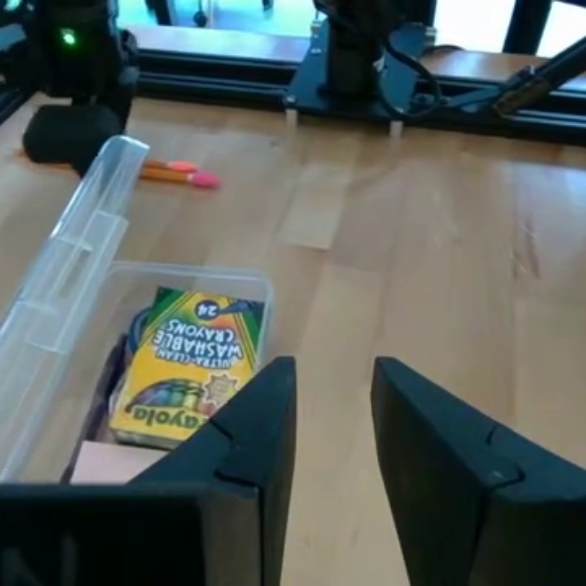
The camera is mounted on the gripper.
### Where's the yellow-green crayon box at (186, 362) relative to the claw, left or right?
Relative to the gripper, the yellow-green crayon box at (186, 362) is on the left.

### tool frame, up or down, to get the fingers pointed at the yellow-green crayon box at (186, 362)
To aim directly at the yellow-green crayon box at (186, 362), the end effector must shift, in its own frame, down.

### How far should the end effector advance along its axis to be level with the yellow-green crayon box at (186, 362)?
Counting only the direction the gripper points, the yellow-green crayon box at (186, 362) is ahead of the jaw tips by 0.179 meters.

